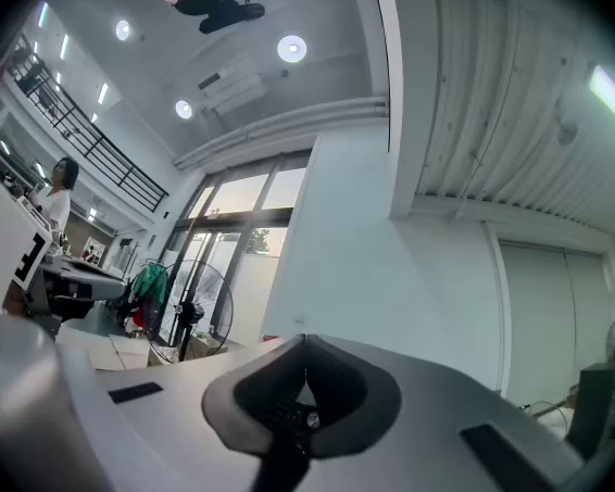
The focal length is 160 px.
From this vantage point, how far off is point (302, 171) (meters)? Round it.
I'd say 3.04 m.
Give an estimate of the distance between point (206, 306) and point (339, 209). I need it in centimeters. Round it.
The distance is about 247 cm.
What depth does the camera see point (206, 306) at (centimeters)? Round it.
Point (206, 306) sits about 226 cm away.
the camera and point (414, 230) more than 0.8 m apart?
Yes
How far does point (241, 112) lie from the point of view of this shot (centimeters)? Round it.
That's 351 cm.
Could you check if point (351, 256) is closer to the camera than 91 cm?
No
